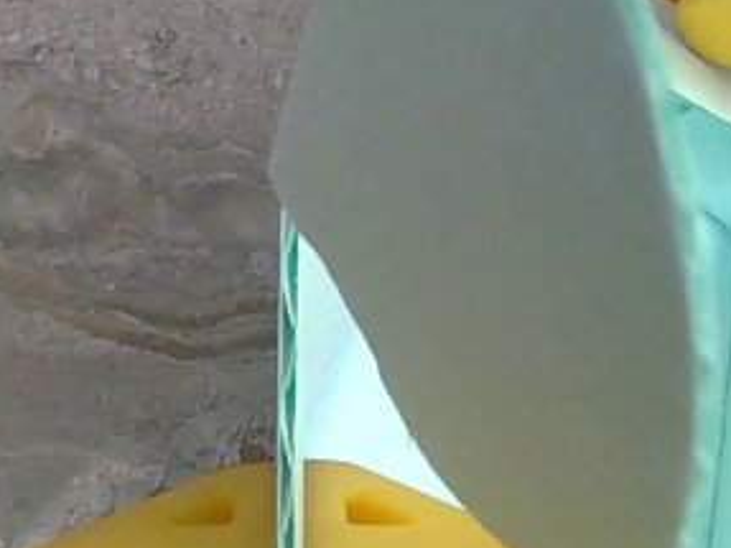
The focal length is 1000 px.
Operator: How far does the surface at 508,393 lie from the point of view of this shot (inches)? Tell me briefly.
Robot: Approximately 2.5 in.
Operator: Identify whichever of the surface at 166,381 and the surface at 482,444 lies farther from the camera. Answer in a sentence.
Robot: The more distant is the surface at 166,381.
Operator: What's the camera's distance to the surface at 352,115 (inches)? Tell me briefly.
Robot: Somewhere near 2.6 in.
